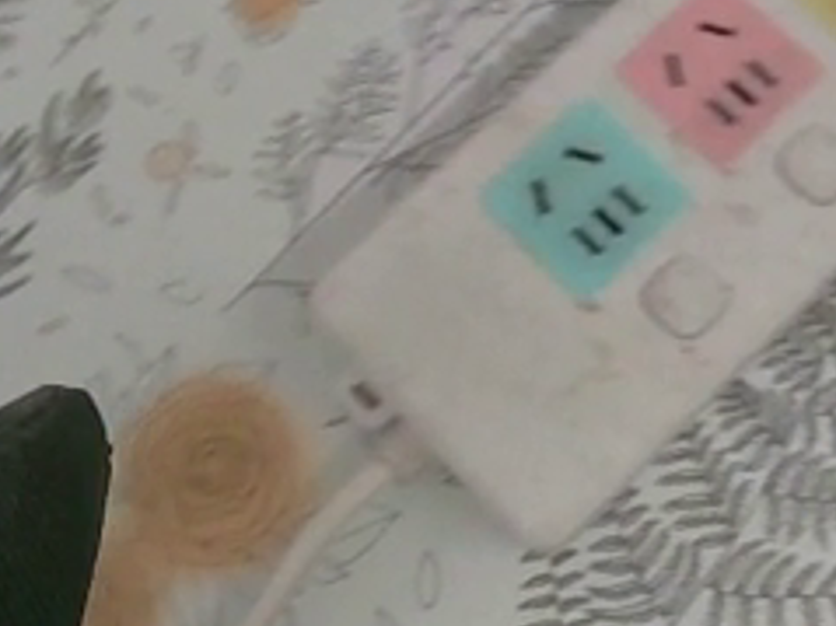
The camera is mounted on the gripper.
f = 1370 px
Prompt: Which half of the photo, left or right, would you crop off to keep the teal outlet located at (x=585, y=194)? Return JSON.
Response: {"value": "left"}

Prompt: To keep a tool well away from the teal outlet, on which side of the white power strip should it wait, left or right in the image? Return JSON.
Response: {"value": "right"}

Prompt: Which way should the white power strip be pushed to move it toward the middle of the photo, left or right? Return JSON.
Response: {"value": "left"}

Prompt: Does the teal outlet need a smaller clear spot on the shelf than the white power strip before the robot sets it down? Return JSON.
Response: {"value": "yes"}

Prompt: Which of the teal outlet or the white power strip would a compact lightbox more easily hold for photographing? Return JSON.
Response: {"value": "the teal outlet"}

